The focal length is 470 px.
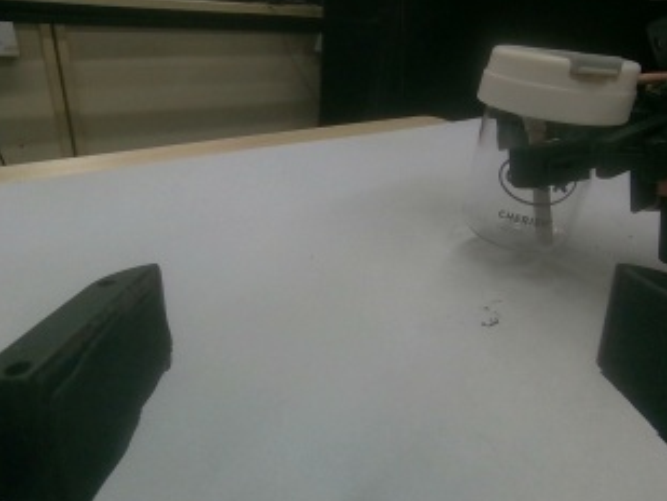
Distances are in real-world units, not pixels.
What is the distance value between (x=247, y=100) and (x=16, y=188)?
55.91 inches

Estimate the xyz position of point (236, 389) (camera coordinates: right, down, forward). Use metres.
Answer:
(-0.042, 0.060, 0.201)

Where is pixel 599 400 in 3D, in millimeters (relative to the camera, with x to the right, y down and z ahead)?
(123, 69, 214)

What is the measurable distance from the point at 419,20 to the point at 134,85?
85.9 cm

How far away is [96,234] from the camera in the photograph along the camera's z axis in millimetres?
305

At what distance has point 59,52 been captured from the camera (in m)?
1.26

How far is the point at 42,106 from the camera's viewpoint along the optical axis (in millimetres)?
1283

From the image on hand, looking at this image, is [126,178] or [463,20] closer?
[126,178]

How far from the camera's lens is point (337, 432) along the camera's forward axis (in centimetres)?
18.6

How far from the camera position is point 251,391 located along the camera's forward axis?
20.1 centimetres

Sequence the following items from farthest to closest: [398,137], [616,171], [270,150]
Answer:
[398,137] > [270,150] > [616,171]

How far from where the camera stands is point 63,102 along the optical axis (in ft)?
4.30

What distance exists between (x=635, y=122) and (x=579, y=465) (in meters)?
0.18

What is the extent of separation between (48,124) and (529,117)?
1.42m

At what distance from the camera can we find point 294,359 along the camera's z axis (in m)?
0.22

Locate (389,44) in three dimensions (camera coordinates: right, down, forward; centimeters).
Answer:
(15.8, -57.9, 131.6)

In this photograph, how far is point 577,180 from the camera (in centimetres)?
25.1

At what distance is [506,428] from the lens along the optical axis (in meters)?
0.20

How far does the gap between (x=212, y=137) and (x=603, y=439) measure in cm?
164.1

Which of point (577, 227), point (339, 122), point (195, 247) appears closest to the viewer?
point (195, 247)

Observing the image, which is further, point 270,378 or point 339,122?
point 339,122

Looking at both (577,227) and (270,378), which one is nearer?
(270,378)

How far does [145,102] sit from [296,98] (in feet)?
1.89
